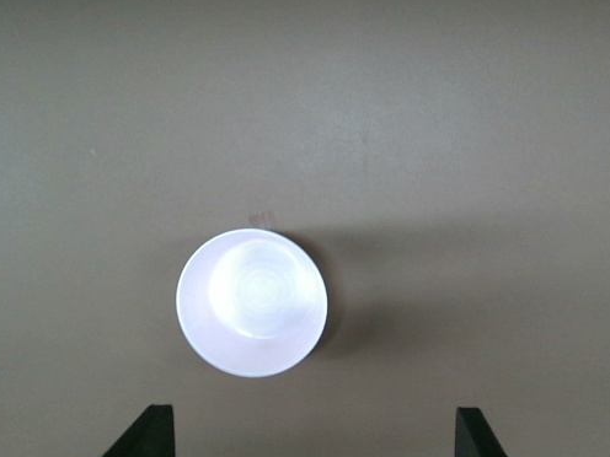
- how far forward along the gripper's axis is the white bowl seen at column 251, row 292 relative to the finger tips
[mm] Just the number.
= 251
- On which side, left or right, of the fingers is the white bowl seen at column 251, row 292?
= left
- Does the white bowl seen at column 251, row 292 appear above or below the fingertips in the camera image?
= above
